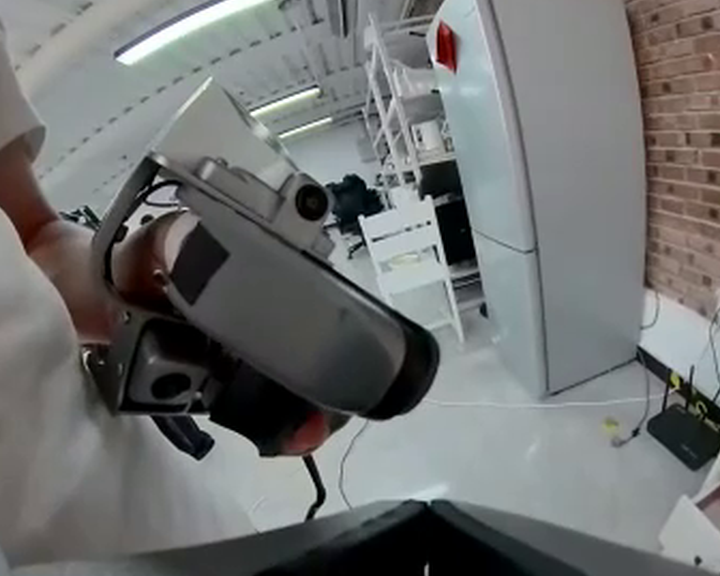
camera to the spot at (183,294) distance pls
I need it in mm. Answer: 93 millimeters from the camera.
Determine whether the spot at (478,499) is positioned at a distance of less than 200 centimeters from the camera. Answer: Yes
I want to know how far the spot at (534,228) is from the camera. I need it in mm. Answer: Depth: 946 millimeters.
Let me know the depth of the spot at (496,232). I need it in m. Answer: Somewhere near 1.156 meters.
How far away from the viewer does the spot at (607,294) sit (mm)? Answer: Around 1035 millimeters.
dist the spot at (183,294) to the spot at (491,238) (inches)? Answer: The distance is about 50.6 inches.
